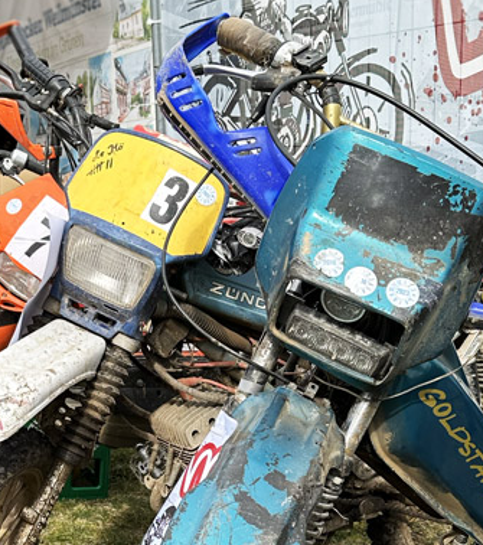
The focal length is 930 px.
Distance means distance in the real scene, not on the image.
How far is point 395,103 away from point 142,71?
2763 mm

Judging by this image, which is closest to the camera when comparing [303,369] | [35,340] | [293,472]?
[293,472]

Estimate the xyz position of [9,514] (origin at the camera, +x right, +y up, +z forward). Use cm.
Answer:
(-55, -57, 213)

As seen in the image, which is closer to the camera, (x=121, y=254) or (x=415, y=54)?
(x=121, y=254)

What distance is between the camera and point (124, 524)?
131 inches

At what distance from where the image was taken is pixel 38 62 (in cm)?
280

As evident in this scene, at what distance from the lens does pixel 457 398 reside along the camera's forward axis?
5.94 feet

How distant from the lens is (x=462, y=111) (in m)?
3.43

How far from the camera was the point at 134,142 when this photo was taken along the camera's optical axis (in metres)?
2.37

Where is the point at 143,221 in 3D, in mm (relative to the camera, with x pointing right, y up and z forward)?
(-236, 120, 2274)

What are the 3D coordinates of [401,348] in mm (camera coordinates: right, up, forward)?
(267, -131, 1621)

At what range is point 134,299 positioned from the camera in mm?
2222

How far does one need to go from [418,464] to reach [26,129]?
1583 millimetres

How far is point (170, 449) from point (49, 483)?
0.47 meters

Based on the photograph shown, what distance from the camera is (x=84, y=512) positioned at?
3372mm

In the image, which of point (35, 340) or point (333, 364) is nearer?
point (333, 364)

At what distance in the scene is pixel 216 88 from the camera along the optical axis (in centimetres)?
419

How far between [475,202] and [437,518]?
0.78 meters

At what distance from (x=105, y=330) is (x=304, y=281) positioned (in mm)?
748

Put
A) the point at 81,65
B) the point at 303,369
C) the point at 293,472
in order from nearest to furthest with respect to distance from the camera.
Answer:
1. the point at 293,472
2. the point at 303,369
3. the point at 81,65

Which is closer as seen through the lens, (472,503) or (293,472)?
(293,472)

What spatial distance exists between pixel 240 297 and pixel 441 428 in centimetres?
77

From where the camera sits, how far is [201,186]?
231 centimetres
